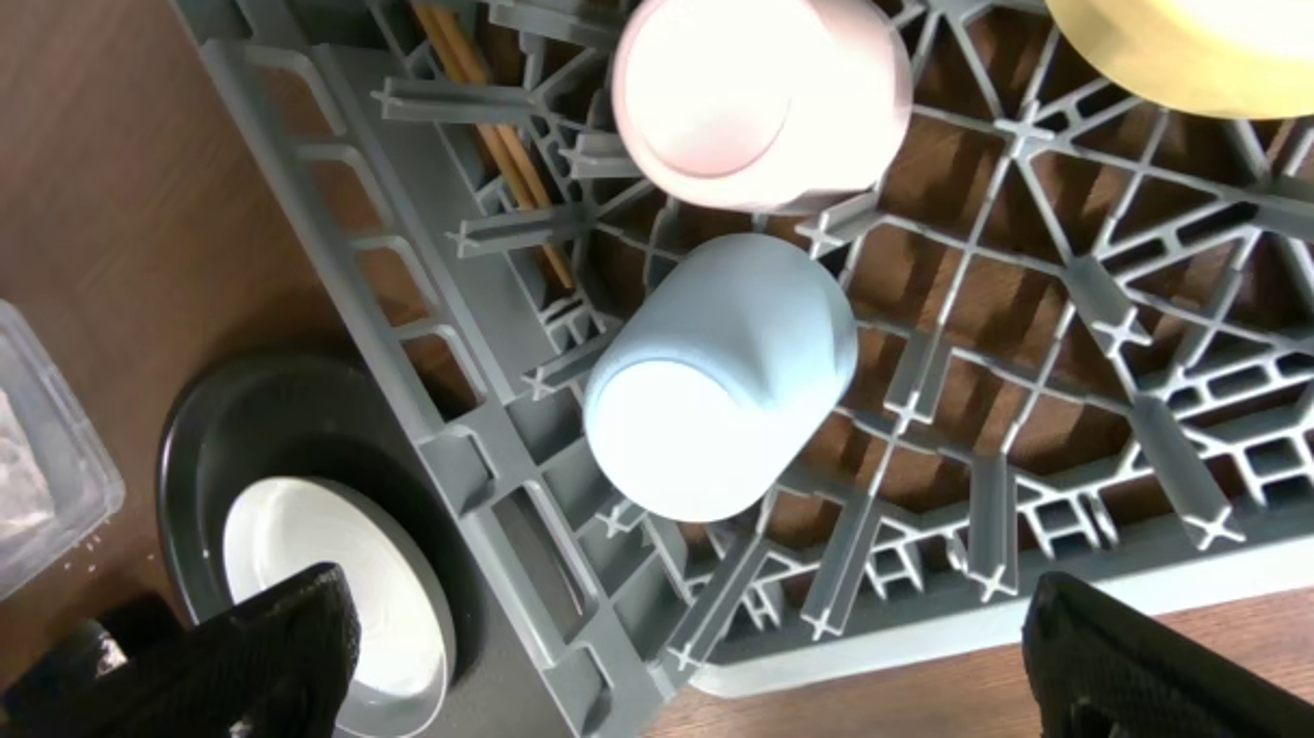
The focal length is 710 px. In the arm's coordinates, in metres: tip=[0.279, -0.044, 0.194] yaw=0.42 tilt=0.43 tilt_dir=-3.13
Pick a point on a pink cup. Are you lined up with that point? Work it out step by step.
Pink cup: at (763, 63)
Spot straight below the gripper: (887, 313)
Error right in the picture ≈ -0.019 m
Error up in the picture ≈ 0.080 m
Picture right, in the arm's axes = (cos(yaw), sin(yaw)) = (cos(0.42), sin(0.42)) = (0.913, 0.408)
Picture up, in the arm's axes = (-sin(yaw), cos(yaw)) = (-0.408, 0.913)
Move = error right × picture right + error up × picture up = -0.019 × (0.913, 0.408) + 0.080 × (-0.408, 0.913) = (-0.050, 0.065) m
Target = tip + move = (0.279, -0.044) + (-0.050, 0.065) = (0.229, 0.021) m
Distance to move = √((-0.050)² + 0.065²) = 0.082 m
Lined up (within 0.02 m)? 0.082 ≥ 0.02, so no
